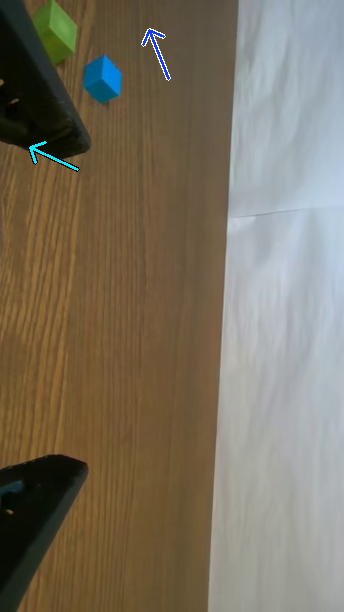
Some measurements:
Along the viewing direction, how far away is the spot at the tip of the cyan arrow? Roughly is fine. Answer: 94 mm
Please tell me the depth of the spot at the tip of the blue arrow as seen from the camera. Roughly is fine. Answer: 414 mm
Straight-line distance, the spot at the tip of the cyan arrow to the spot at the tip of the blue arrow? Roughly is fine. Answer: 452 mm
